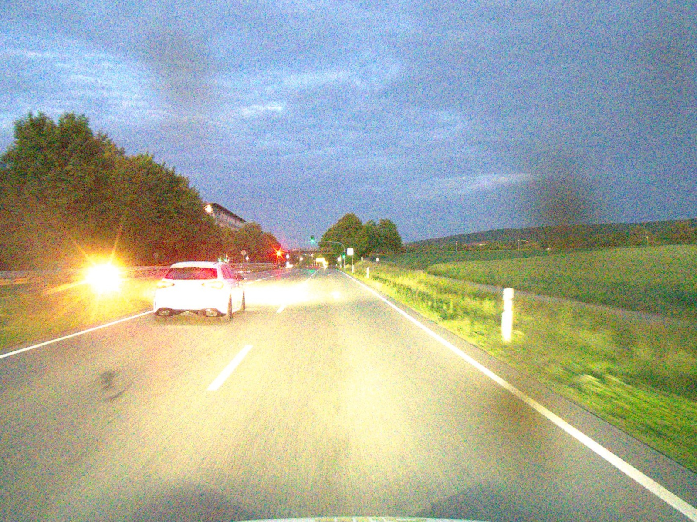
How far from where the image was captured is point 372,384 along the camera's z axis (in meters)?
8.52

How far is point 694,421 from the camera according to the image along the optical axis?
6.23m

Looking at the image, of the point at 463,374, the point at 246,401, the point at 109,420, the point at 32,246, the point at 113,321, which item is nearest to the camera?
the point at 109,420

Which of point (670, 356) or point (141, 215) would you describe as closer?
point (670, 356)

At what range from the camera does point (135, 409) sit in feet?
23.1

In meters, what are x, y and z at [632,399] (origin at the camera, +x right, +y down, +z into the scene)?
(2.91, 1.36, 7.30)

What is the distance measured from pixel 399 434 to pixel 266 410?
5.09 feet

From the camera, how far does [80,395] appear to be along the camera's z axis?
7.73 metres

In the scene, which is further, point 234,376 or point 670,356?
point 670,356

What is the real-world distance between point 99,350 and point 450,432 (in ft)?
23.2

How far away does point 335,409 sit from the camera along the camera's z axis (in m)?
7.16

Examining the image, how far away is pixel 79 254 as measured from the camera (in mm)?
57454

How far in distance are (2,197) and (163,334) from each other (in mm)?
46100

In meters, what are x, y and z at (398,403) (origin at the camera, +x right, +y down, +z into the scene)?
(0.54, 1.44, 7.52)

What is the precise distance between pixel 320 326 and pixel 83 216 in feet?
139

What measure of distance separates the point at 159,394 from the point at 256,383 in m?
1.28

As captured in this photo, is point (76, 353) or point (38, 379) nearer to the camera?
point (38, 379)

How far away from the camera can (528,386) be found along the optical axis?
8.67 metres

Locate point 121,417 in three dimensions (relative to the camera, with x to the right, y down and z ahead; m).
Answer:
(-2.15, 1.42, 6.65)

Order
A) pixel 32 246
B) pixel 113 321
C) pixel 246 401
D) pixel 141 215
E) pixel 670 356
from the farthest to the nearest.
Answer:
pixel 141 215
pixel 32 246
pixel 113 321
pixel 670 356
pixel 246 401

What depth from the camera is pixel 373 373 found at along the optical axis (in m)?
9.41

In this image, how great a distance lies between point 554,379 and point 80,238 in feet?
191

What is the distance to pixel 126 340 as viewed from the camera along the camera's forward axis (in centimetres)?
1270
